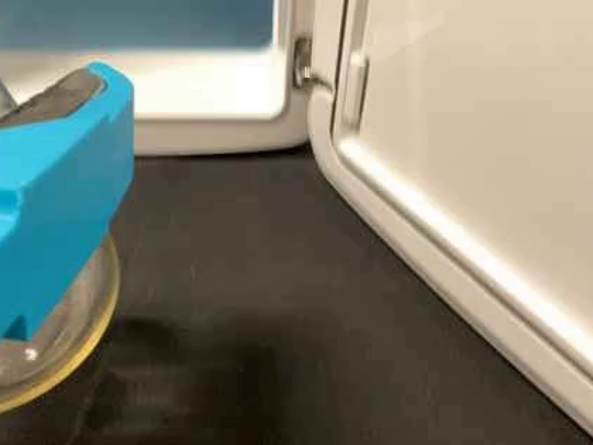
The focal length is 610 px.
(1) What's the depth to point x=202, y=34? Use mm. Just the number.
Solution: 442
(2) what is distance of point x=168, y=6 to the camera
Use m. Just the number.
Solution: 0.476
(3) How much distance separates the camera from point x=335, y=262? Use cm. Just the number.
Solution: 30.9
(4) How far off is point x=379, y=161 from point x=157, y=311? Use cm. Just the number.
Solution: 13.1
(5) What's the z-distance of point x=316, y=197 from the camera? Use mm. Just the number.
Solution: 350
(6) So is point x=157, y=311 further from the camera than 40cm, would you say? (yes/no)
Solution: no
